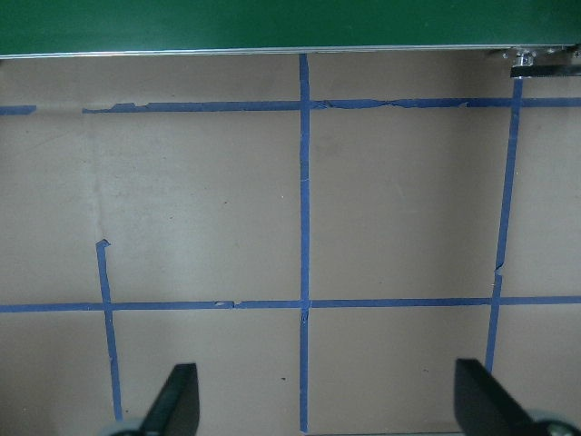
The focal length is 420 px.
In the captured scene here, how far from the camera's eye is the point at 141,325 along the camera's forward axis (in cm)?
53.2

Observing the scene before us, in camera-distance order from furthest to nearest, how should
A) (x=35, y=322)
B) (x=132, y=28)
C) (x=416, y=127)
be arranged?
1. (x=35, y=322)
2. (x=416, y=127)
3. (x=132, y=28)

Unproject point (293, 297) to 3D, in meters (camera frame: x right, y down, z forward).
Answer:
(-0.001, 0.100, 0.525)

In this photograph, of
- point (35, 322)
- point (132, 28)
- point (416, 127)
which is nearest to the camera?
point (132, 28)

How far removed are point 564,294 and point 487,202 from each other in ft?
0.53

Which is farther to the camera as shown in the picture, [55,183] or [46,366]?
[46,366]

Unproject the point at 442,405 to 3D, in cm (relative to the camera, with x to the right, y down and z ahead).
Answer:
(19.8, 25.2, 55.9)

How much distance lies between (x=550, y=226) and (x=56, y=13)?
1.913 feet

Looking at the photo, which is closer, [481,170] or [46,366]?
[481,170]

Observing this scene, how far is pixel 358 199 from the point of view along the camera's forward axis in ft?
1.64

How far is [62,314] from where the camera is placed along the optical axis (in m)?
0.53

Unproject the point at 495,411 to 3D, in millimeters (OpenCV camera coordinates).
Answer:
(55, 53, 115)

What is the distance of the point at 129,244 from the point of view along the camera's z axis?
509 millimetres

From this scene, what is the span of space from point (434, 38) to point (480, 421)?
0.36 meters

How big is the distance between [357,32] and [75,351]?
0.51 metres

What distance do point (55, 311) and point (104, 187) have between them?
6.87 inches

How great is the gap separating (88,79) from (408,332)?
1.595 feet

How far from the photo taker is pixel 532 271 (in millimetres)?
520

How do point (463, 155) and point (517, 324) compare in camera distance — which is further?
point (517, 324)

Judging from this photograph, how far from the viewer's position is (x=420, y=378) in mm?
550

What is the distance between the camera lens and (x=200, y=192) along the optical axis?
49.6 centimetres

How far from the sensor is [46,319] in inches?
20.83

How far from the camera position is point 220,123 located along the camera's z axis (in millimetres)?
479
